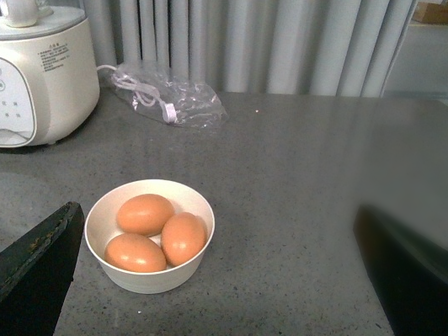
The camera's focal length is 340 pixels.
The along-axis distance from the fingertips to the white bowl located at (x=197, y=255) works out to 12.2 centimeters.
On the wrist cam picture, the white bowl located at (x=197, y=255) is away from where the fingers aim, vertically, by 16.1 centimeters down.
